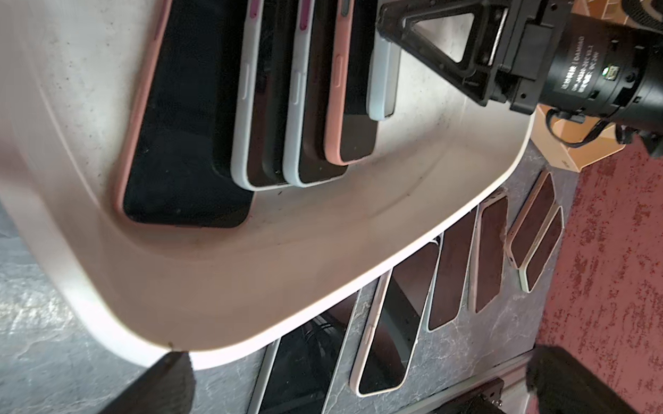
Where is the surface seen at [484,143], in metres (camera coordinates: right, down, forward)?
(0.146, -0.057, 0.324)

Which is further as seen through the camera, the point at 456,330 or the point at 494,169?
the point at 456,330

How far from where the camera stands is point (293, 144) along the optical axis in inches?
8.47

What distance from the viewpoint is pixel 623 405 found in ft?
0.233

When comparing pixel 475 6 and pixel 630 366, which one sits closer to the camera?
pixel 475 6

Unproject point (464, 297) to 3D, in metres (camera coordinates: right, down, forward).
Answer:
(0.179, 0.111, 0.476)

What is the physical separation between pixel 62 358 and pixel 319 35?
21.0cm

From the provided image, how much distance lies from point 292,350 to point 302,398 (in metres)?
0.049

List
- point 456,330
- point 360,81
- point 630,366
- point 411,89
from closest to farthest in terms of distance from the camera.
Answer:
point 360,81 < point 411,89 < point 456,330 < point 630,366

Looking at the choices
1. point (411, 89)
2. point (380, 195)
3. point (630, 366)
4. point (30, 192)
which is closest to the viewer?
point (30, 192)

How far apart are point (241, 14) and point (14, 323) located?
0.588 feet

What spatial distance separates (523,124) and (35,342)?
362 millimetres

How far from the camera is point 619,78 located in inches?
7.47

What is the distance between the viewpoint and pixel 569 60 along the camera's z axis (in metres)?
0.190

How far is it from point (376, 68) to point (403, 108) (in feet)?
0.297

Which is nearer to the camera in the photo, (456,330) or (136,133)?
(136,133)

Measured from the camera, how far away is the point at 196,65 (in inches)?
7.51

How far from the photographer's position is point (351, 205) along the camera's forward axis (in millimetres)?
269

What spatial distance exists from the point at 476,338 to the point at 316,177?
16.66 inches

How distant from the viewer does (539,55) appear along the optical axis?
18.0cm

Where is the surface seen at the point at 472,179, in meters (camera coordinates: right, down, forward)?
(0.121, -0.022, 0.294)

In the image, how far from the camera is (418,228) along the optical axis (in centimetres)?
24.6

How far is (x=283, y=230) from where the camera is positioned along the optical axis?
24.2 centimetres
